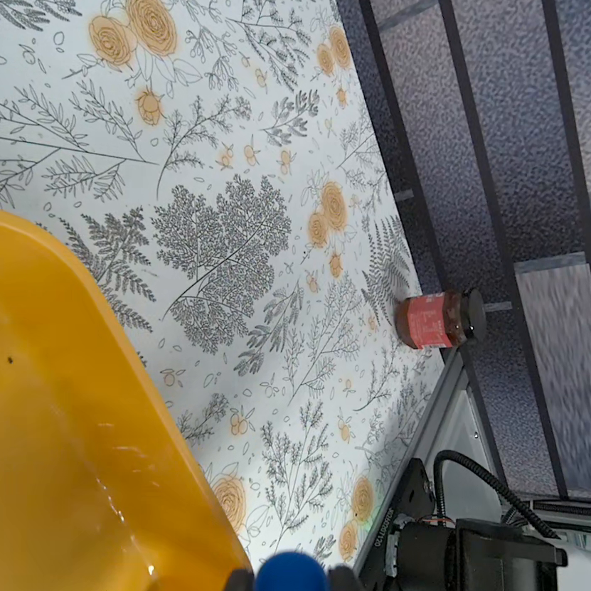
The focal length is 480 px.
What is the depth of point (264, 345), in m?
0.37
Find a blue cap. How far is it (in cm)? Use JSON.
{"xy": [289, 587], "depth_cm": 8.3}
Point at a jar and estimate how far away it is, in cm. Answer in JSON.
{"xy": [441, 320], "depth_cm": 50.4}
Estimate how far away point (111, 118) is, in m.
0.28
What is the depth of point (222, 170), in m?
0.35
